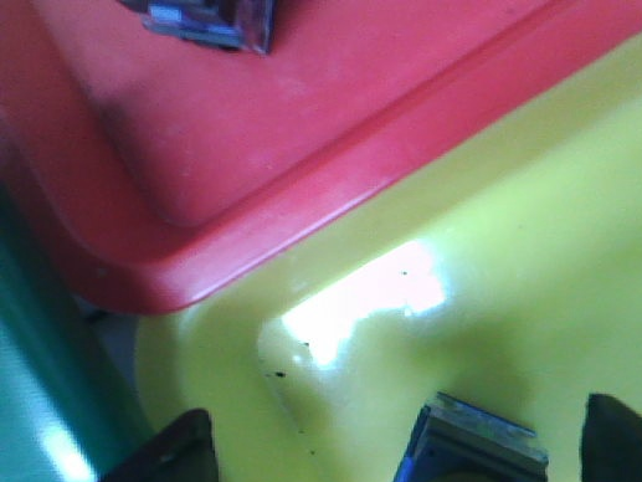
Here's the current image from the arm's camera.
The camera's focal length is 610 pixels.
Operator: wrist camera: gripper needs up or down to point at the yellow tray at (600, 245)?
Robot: up
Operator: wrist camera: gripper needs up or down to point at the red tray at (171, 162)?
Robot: up
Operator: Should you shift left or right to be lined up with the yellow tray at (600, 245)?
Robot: right
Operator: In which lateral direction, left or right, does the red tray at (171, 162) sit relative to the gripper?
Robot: left
